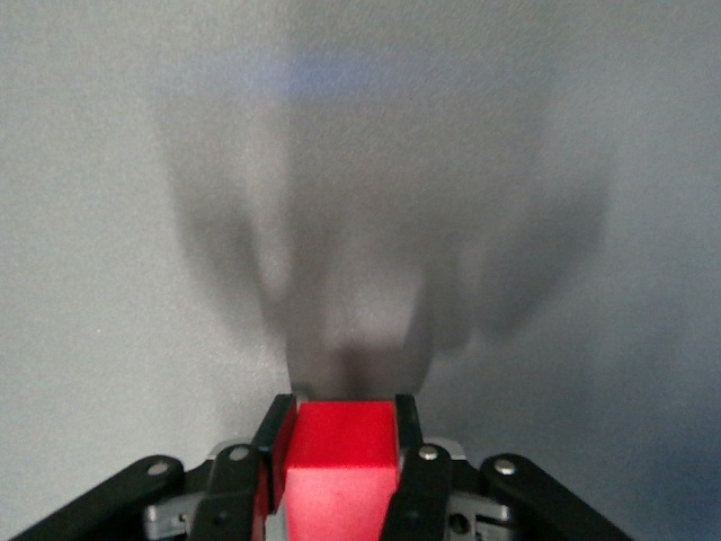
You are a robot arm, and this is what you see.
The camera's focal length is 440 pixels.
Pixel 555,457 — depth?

~179 mm

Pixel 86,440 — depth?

~164 mm

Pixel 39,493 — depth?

~171 mm

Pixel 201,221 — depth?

~137 mm

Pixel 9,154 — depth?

~127 mm

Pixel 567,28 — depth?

~124 mm

